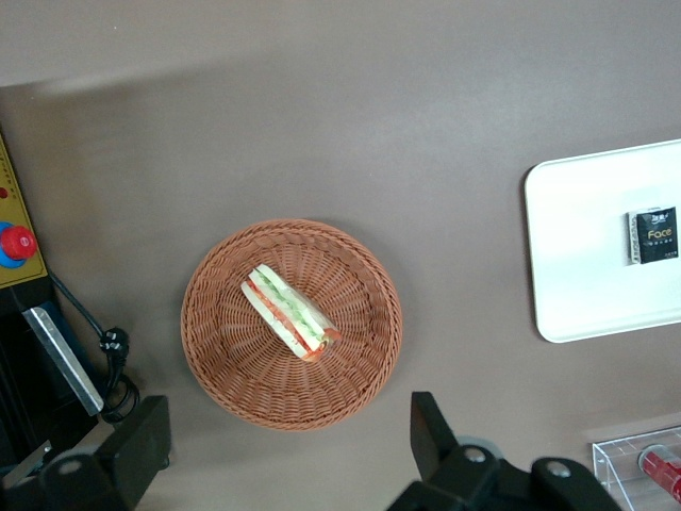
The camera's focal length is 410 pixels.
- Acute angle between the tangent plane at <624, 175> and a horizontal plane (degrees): 0
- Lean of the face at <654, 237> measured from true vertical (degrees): 86
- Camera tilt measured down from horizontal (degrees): 82
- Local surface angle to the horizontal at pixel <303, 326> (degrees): 39
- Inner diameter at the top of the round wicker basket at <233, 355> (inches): 10.7
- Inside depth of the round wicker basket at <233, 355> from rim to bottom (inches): 1.7
